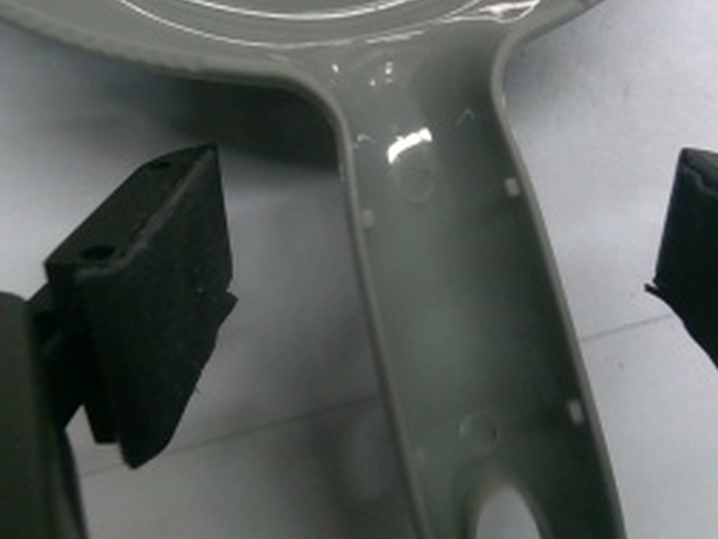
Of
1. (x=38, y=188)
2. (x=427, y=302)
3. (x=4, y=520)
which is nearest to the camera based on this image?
(x=4, y=520)

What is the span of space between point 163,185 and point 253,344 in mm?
41

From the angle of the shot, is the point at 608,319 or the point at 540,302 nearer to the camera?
the point at 540,302

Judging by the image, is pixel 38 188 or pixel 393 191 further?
pixel 38 188

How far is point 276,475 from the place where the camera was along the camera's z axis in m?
0.12

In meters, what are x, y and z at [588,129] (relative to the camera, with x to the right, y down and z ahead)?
(0.051, -0.031, 0.130)

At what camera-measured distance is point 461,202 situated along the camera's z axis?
94 mm

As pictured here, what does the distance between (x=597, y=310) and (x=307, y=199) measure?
6.5cm

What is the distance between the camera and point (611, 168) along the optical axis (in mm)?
130

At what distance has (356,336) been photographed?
123 mm

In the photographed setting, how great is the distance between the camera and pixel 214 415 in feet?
0.39

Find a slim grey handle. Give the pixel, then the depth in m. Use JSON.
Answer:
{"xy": [475, 330], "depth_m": 0.092}

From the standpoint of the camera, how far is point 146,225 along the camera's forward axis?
0.08 meters

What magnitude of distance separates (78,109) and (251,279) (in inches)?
1.82

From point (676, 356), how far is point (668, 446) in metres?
0.02

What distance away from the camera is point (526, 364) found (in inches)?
3.76

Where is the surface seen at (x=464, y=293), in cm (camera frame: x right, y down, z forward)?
(1.6, 0.3, 9.0)

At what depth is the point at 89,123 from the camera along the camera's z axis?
0.12 m
